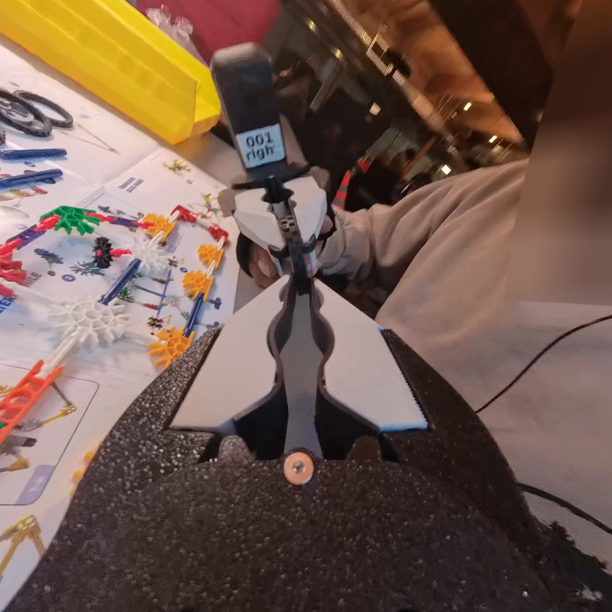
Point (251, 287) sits 0.285 metres from the camera.
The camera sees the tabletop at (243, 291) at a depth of 0.273 metres.
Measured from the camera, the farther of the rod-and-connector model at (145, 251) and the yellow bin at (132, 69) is the yellow bin.
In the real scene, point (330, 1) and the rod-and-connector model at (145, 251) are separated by 6.593 metres, point to point.
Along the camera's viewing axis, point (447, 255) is 0.291 metres out.
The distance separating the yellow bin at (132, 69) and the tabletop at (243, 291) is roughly 0.359 metres.
